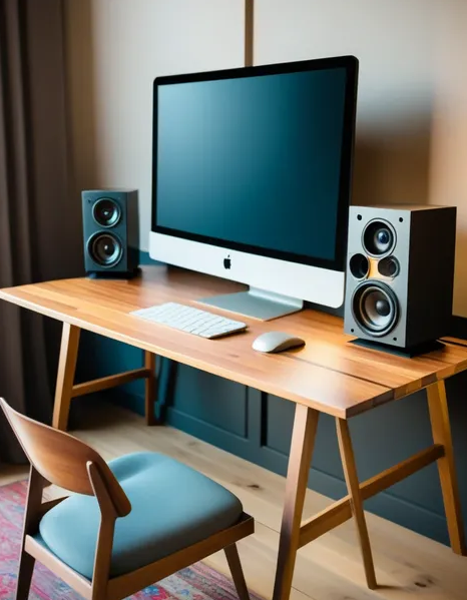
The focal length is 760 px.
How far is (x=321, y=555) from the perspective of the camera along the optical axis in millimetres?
2089

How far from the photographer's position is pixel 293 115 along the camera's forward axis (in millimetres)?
1877

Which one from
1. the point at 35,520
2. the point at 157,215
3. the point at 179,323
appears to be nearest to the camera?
the point at 35,520

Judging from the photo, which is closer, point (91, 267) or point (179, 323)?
point (179, 323)

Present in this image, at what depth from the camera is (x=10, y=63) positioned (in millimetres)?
2654

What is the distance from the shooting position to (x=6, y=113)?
2.68 metres

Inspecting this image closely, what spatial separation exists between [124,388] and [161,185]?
44.2 inches

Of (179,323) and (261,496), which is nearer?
(179,323)

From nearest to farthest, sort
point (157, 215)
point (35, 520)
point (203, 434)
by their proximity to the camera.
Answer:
point (35, 520)
point (157, 215)
point (203, 434)

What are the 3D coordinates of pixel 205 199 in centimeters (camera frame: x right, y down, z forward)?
(-8, -29, 217)

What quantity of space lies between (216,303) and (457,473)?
804 millimetres

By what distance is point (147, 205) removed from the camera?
2.80 metres

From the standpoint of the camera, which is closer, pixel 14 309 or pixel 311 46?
pixel 311 46

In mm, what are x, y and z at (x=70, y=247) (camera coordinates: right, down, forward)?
(-654, -209, 3060)

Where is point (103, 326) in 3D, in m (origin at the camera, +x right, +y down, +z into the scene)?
(-0.32, 0.06, 1.89)

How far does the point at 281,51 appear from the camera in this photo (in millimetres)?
2243

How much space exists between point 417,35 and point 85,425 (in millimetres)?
1879

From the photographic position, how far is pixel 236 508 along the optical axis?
1.56 meters

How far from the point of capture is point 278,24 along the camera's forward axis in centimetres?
224

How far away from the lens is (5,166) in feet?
8.73

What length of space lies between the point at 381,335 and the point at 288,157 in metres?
0.52

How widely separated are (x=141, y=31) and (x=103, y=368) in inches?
53.6

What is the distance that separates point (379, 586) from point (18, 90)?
1988 millimetres
